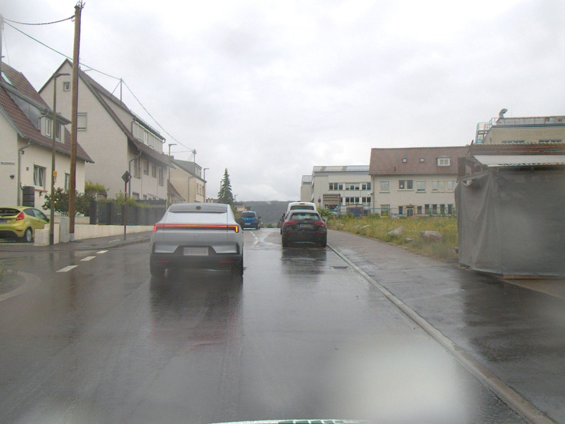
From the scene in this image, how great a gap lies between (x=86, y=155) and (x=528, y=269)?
32.3 m

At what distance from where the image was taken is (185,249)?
11218mm

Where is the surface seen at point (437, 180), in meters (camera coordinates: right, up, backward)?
(21.02, 4.15, -76.87)

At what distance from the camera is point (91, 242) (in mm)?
23446

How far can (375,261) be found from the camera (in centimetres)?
1551

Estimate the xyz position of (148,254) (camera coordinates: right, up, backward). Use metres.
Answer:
(-2.64, -0.79, -11.31)

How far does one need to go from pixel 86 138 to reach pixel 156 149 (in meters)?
11.7

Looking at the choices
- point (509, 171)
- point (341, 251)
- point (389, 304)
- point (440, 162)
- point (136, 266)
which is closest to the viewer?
point (389, 304)

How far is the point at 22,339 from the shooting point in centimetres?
2783

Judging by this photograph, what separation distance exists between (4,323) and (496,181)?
979 inches

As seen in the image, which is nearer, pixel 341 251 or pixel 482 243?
pixel 482 243

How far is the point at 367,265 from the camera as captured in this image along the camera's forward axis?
14.9 metres

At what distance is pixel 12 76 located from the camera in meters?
34.9

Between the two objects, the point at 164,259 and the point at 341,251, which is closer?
the point at 164,259

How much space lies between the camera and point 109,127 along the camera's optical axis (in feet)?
150

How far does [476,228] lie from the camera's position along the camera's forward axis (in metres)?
12.3

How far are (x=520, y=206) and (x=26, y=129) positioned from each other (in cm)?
2520

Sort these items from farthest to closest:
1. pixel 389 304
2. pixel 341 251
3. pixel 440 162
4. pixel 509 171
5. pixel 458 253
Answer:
pixel 440 162, pixel 341 251, pixel 458 253, pixel 509 171, pixel 389 304

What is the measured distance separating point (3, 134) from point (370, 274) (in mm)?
22022

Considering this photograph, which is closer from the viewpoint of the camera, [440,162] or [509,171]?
[509,171]

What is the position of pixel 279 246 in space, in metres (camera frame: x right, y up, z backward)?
(-0.13, -1.30, -22.36)

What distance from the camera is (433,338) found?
6802 mm

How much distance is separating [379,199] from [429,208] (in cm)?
681
